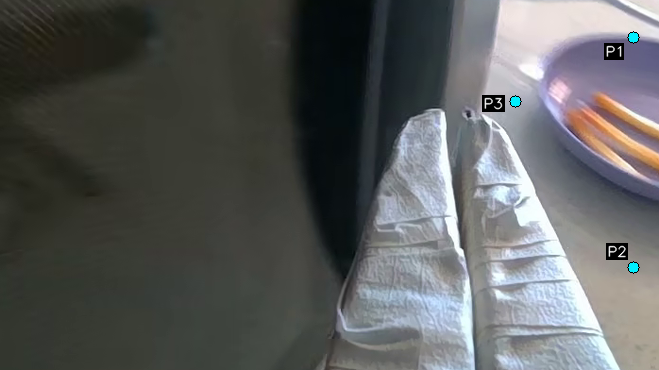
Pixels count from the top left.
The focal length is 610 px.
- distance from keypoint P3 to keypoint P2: 17.3 cm
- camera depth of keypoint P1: 47.3 cm
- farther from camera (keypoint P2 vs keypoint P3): keypoint P3
